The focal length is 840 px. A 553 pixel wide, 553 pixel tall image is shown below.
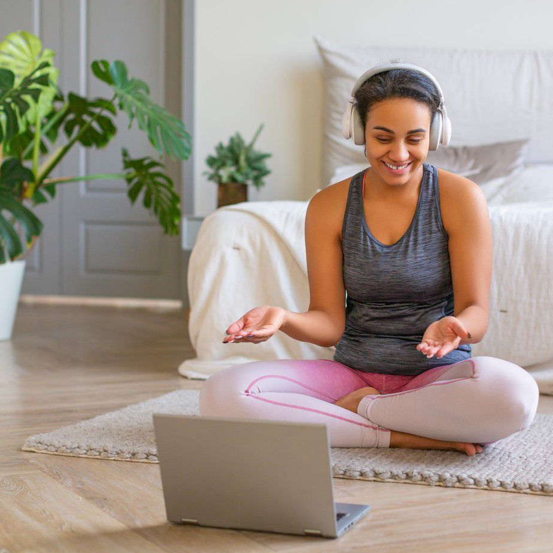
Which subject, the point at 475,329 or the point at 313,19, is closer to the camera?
the point at 475,329

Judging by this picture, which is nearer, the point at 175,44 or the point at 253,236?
the point at 253,236

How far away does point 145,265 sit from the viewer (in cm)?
453

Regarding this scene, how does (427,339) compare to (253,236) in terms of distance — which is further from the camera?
(253,236)

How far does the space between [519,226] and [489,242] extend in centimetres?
73

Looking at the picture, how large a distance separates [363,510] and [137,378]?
135 centimetres

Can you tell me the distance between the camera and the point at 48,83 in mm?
2962

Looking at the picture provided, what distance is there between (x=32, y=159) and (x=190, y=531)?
8.25 ft

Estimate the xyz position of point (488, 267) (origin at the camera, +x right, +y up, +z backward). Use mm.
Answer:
(398, 17, -1570)

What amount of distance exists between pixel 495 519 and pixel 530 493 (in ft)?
0.52

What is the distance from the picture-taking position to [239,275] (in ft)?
8.05

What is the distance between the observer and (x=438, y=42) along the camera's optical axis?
12.9ft

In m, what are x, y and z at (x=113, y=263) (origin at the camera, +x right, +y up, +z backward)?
(-0.89, 0.07, -4.57)

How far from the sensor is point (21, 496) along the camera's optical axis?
1353 millimetres

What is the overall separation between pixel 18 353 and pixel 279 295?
106 centimetres

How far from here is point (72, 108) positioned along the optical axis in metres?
3.27

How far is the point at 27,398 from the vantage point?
85.6 inches

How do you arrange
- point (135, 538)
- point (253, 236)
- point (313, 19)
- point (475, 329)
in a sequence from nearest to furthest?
point (135, 538) → point (475, 329) → point (253, 236) → point (313, 19)

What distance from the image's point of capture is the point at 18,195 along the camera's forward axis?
3.29 m

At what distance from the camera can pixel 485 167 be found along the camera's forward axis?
3.28 metres

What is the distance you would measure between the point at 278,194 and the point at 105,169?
3.42 ft

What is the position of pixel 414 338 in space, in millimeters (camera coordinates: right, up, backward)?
(272, -123, -1646)

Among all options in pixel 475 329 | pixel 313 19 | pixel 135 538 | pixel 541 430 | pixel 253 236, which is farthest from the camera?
pixel 313 19
